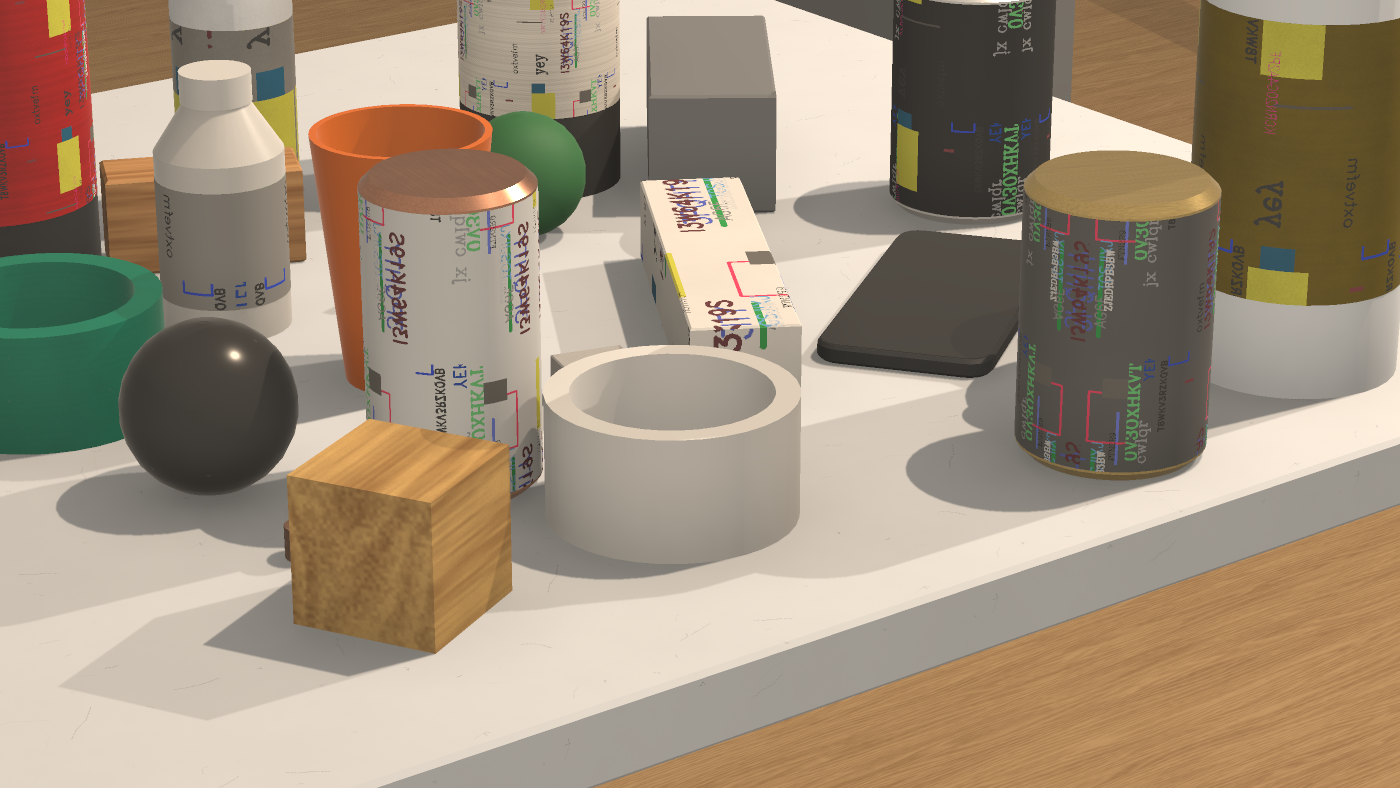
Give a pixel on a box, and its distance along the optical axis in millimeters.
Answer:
(715,271), 1422 millimeters

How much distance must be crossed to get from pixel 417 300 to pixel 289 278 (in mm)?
221

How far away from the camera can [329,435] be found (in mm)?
1354

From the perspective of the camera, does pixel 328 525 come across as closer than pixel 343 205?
Yes

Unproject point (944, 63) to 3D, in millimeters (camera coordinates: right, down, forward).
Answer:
(110, -149, 1560)

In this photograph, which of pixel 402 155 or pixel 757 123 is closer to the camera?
pixel 402 155

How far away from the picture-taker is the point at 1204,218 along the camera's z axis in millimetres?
1283

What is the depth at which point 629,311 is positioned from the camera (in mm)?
1483

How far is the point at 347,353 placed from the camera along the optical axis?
4.586 ft

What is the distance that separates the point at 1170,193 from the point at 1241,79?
3.63 inches

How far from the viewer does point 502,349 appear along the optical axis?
4.156ft

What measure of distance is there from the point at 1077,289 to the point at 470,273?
8.89 inches

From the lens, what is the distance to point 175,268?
1440 mm

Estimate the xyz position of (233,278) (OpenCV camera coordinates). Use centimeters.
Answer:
(-19.3, -4.8, 143.6)

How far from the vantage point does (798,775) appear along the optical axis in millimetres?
2521

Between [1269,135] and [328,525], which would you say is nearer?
[328,525]

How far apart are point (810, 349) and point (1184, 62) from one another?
2.862m

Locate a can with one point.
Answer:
(454, 299)

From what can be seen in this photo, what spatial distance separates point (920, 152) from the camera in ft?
5.191
